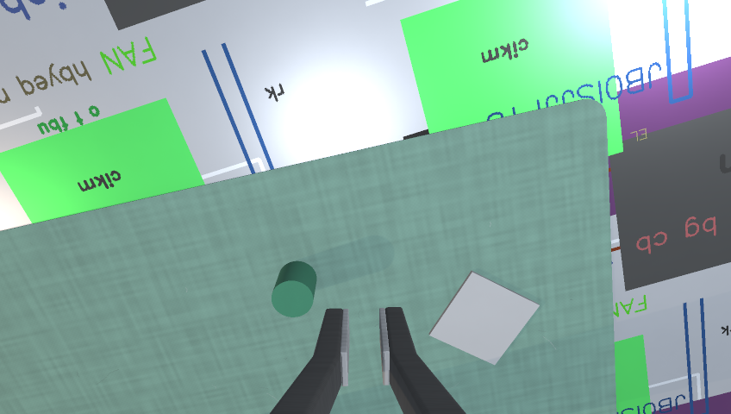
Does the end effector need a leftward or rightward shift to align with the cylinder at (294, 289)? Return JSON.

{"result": "left"}

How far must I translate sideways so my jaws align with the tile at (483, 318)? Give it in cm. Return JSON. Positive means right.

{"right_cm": 10}

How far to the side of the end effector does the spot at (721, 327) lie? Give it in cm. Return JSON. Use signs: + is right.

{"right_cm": 32}

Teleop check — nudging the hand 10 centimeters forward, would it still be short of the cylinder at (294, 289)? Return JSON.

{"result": true}

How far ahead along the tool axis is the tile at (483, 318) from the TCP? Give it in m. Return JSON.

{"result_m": 0.18}

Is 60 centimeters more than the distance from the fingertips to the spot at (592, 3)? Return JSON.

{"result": true}

